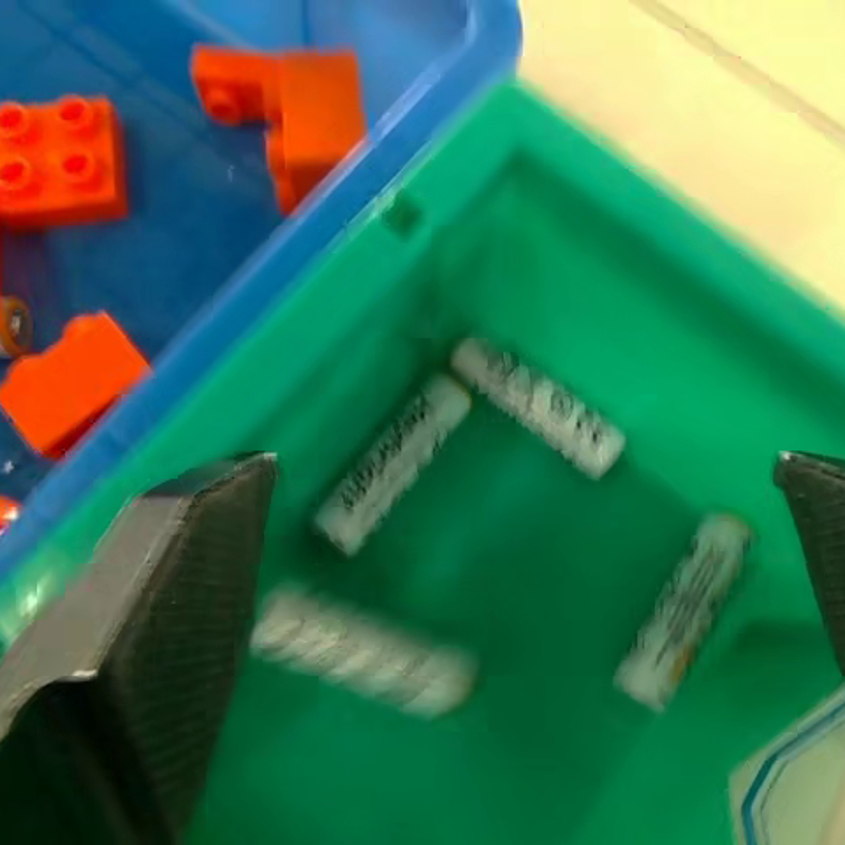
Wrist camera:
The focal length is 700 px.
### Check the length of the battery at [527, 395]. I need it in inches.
2.0

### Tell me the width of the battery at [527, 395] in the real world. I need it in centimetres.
1.4

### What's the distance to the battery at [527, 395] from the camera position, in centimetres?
18.1

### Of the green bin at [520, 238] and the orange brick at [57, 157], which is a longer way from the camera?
orange brick

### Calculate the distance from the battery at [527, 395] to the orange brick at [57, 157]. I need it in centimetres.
14.1

